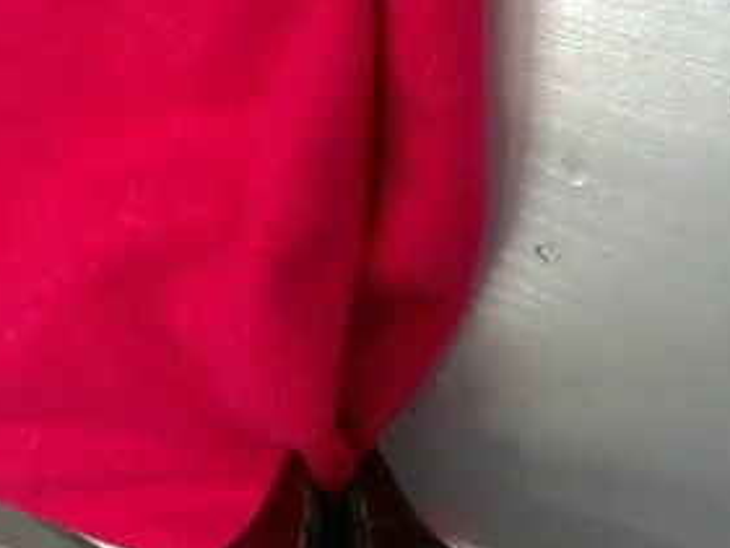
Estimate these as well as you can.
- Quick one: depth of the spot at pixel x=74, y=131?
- 14.0 centimetres.
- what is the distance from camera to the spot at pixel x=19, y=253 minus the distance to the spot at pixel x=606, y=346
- 4.4 centimetres.
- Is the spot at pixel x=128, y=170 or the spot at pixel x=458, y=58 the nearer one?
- The spot at pixel x=458, y=58.
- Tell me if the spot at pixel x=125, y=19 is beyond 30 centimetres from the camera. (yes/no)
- No.
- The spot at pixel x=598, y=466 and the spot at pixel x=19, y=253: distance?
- 9.3 centimetres.
